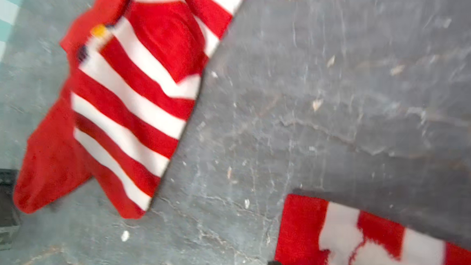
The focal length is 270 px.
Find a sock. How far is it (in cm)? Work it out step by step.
Location: (136, 82)
Endpoints: (113, 24), (204, 66)
Apparent size = sqrt((204 - 113)^2 + (66 - 24)^2) = 100 px
Real size: about 6.9 cm
Depth = focal length * real size / apparent size = 270 * 6.9 / 100 = 18.6 cm
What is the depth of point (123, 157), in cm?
18.8
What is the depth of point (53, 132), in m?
0.27
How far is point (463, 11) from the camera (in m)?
0.13
